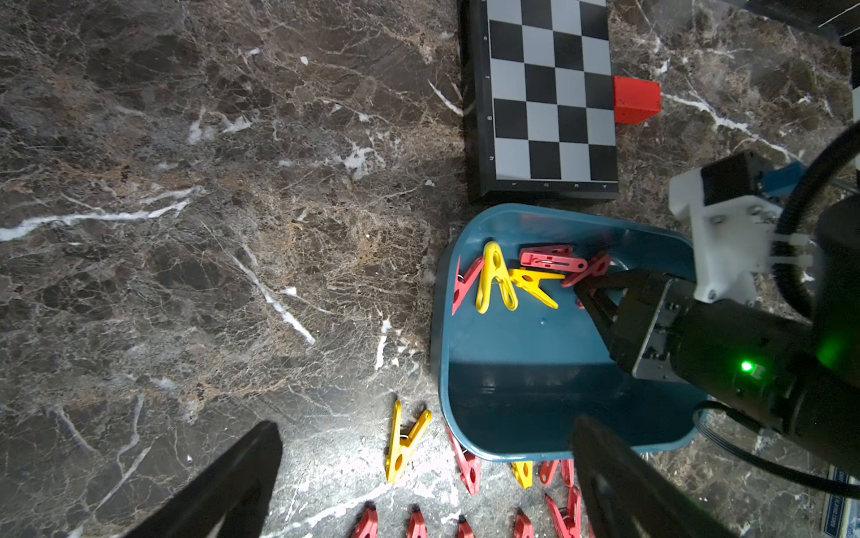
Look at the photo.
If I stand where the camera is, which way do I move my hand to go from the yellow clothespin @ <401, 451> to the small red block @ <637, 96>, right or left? right
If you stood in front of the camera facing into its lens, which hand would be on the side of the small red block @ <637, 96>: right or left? left
